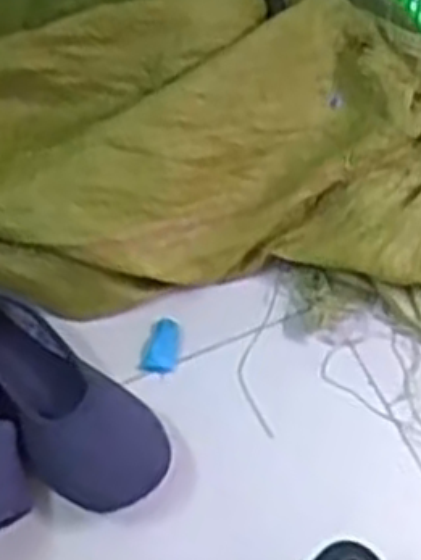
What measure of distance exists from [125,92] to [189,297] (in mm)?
199

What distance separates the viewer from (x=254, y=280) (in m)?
0.989

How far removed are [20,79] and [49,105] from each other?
3.5 cm

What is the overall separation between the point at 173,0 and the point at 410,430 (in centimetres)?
43.3

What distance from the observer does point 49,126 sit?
0.969 meters

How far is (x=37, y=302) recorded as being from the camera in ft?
3.216

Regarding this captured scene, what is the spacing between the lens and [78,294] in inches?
38.30

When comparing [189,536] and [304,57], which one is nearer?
[189,536]

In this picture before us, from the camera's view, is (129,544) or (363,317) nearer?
(129,544)

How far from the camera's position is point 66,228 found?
0.925 metres

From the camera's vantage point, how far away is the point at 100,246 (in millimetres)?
928

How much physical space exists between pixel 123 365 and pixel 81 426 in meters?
0.085

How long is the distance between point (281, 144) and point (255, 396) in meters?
0.239

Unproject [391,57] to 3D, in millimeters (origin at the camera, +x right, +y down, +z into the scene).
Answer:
(175, -216, 994)

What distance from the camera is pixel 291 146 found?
3.256 ft

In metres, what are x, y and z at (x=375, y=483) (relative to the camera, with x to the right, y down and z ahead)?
(0.139, 0.170, 0.893)

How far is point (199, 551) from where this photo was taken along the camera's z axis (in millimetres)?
862

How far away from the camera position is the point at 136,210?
939mm

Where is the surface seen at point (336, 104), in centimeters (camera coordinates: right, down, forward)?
(12.2, -17.1, 100.1)

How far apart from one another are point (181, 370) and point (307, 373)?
113 millimetres
